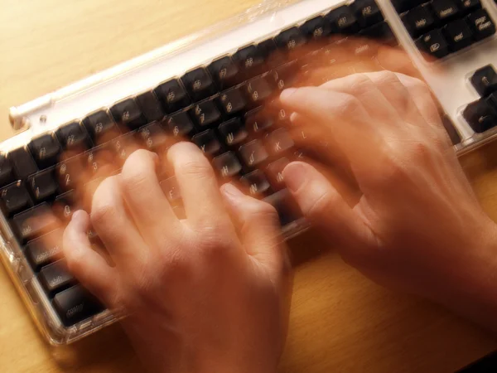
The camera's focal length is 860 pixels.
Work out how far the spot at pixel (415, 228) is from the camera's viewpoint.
~574 mm
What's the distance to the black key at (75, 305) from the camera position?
~557 mm
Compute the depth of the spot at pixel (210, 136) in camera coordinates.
~581 mm
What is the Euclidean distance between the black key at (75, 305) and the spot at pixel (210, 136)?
~142 mm
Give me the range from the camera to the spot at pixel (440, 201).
~583 mm
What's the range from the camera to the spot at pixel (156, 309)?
~555 mm
